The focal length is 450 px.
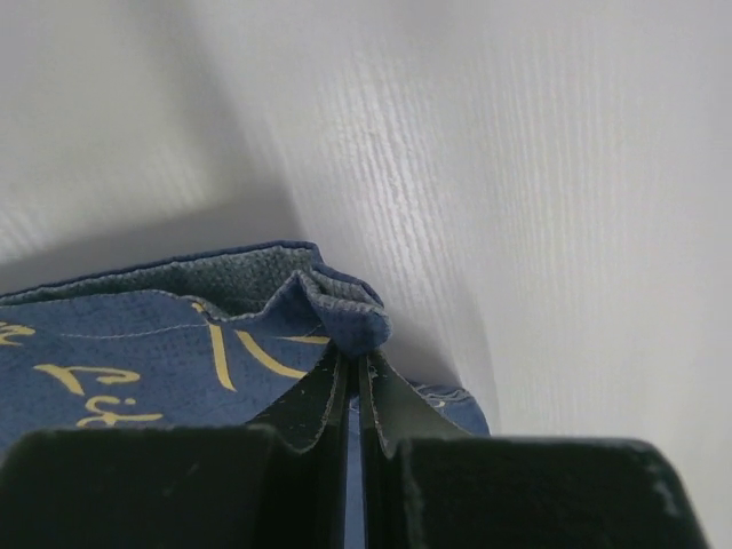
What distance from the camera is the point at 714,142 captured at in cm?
19.6

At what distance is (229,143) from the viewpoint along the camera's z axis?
6.08 inches

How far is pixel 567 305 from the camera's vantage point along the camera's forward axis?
21.7cm

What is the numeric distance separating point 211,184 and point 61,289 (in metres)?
0.065

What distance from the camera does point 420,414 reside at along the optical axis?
8.2 cm

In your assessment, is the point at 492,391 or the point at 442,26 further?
the point at 492,391

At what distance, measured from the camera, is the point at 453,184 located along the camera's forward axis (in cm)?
17.8

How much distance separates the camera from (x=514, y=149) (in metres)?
0.177

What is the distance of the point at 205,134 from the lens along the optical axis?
0.152m

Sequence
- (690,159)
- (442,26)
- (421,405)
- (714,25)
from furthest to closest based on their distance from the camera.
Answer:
1. (690,159)
2. (714,25)
3. (442,26)
4. (421,405)

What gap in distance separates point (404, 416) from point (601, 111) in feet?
0.526

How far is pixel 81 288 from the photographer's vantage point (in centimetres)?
15.9

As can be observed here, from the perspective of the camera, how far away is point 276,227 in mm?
171

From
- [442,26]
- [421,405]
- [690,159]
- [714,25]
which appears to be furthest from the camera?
[690,159]

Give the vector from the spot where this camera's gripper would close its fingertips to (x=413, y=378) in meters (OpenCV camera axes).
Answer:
(0.027, 0.028, 0.067)

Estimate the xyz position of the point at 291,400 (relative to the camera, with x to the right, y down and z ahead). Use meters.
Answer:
(-0.015, 0.024, 0.089)

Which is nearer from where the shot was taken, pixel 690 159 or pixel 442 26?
pixel 442 26

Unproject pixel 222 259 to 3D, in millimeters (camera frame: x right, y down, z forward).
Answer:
(-52, -7, 163)

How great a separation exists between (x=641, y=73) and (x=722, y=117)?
0.050m

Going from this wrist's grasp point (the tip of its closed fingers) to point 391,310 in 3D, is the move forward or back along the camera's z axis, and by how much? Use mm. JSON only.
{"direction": "forward", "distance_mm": 47}

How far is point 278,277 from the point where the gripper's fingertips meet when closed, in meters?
0.039

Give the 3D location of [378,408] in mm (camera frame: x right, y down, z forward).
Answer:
(2, 25, 85)

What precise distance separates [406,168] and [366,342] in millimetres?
75

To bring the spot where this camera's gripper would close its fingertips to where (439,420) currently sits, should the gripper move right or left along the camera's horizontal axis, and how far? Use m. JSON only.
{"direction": "right", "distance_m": 0.017}

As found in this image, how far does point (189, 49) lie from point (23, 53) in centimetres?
4.7

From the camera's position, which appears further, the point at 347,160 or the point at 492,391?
the point at 492,391

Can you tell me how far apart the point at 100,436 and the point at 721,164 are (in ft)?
0.839
